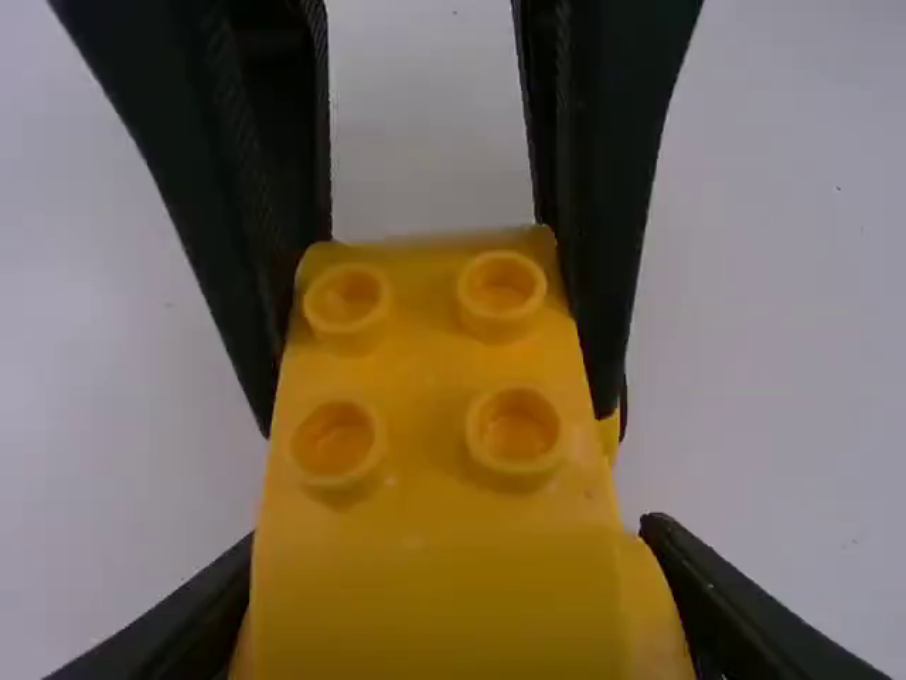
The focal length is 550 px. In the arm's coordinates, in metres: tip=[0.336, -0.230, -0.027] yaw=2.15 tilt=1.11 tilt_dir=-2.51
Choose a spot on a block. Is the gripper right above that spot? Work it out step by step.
Block: at (425, 383)
Going straight down, the gripper lands at: (467, 546)
Offset right in the image ≈ 0.000 m
Offset up in the image ≈ 0.006 m
Image right, in the arm's axes = (cos(yaw), sin(yaw)) = (cos(2.15), sin(2.15)) = (-0.547, 0.837)
Image up, in the arm's axes = (-sin(yaw), cos(yaw)) = (-0.837, -0.547)
Move = offset right × image right + offset up × image up = 0.000 × (-0.547, 0.837) + 0.006 × (-0.837, -0.547) = (-0.005, -0.003) m
New position = tip + move = (0.336, -0.230) + (-0.005, -0.003) = (0.331, -0.233) m
Distance to move = √((-0.005)² + (-0.003)²) = 0.006 m
Lined up (within 0.02 m)? 0.006 < 0.02, so yes
